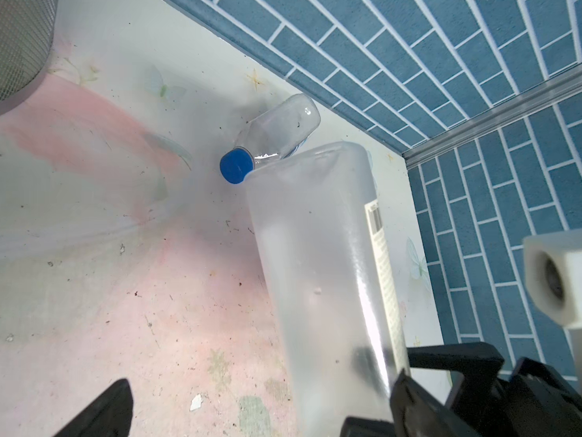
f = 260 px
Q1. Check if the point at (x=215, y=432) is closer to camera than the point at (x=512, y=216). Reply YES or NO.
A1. YES

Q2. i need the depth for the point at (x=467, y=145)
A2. Depth: 68.9 centimeters.

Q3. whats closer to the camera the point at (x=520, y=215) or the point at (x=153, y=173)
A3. Looks like the point at (x=153, y=173).

